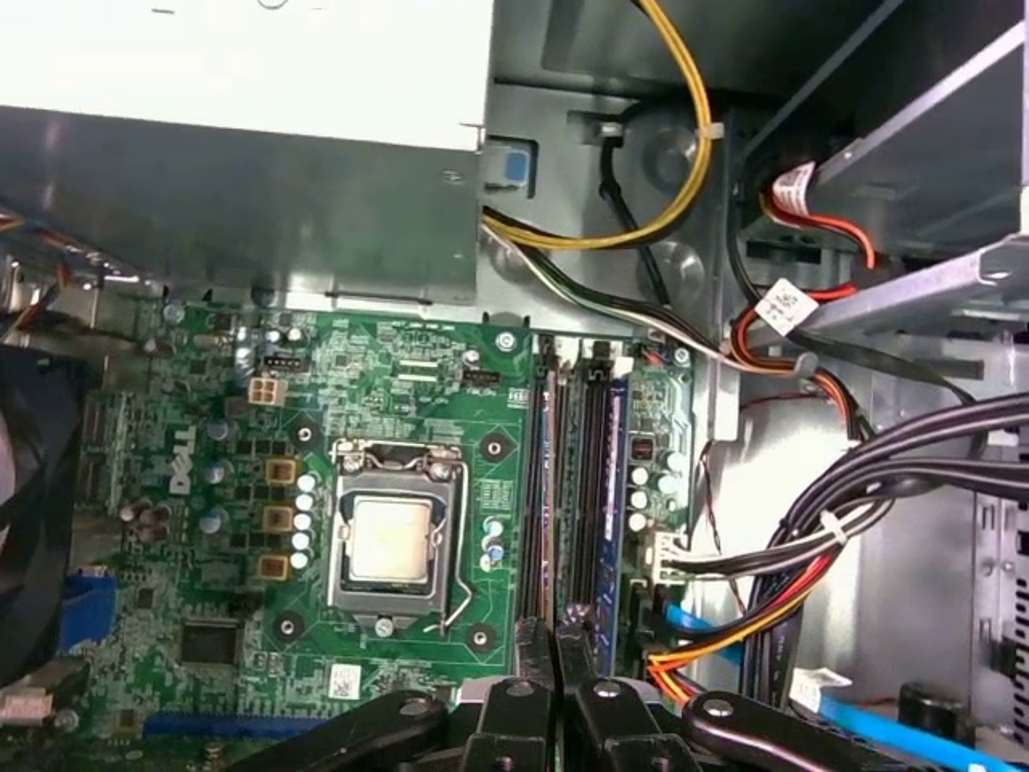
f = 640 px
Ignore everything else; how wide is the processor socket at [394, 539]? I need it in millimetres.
45 mm
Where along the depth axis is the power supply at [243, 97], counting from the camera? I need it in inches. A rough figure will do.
5 in
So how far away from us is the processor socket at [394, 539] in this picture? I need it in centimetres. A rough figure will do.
25 cm
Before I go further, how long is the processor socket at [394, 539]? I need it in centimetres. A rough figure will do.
7 cm
